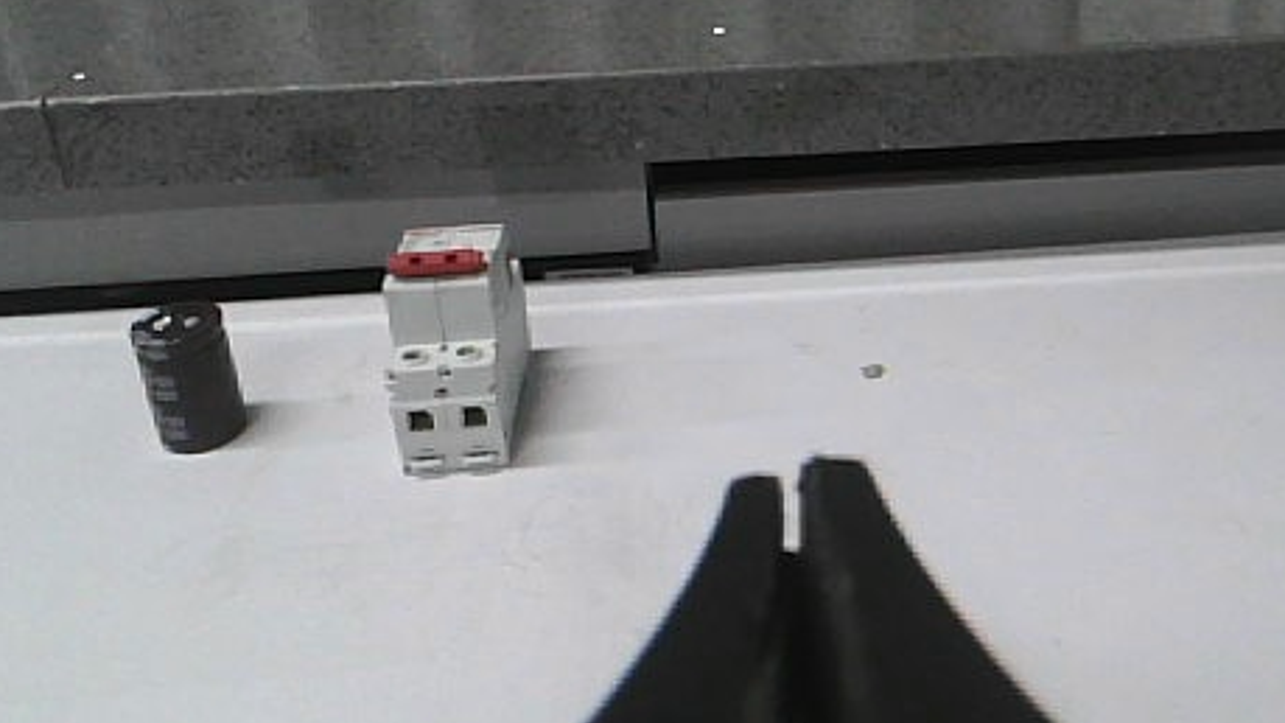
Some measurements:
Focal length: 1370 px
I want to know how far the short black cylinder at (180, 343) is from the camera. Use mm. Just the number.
472
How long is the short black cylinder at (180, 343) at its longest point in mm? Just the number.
51
